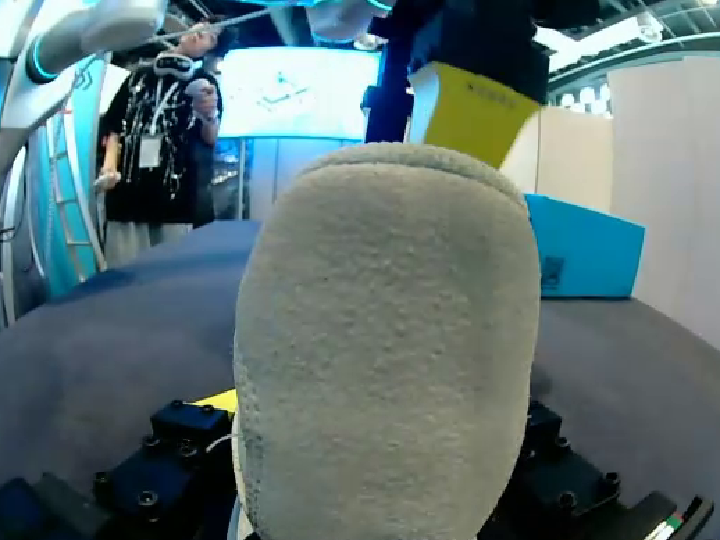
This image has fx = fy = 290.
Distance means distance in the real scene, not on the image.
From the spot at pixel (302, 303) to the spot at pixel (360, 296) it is 1.0cm.
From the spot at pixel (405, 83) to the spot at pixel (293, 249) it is 13.3cm.
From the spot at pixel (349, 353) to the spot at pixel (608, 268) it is 51.9cm.
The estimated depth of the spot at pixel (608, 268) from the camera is 35.7cm.
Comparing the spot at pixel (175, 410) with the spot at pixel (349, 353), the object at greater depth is the spot at pixel (175, 410).
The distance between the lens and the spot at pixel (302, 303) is 4.9cm.
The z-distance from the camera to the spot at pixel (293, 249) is 5.1cm.
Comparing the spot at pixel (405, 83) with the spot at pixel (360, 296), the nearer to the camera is the spot at pixel (360, 296).
